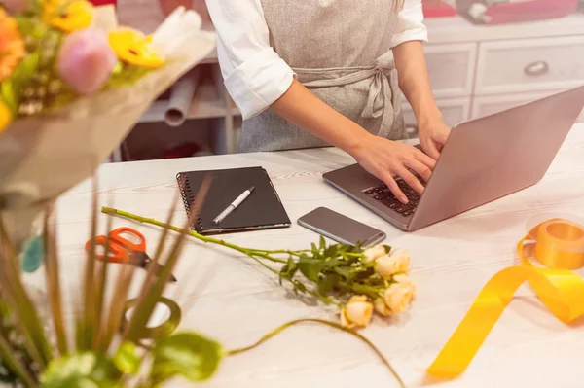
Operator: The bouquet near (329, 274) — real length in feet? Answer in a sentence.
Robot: A ruler laid along the bouquet near (329, 274) would read about 1.5 ft.
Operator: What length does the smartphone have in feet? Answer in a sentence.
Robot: The real-world length of the smartphone comes to approximately 0.5 ft.
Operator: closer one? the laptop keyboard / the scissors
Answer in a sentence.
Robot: The laptop keyboard and the scissors differ in depth, and the closer of them is the scissors.
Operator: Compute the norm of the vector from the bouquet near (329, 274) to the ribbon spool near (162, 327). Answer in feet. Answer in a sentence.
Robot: The 3D distance between the bouquet near (329, 274) and the ribbon spool near (162, 327) comes to 1.1 ft.
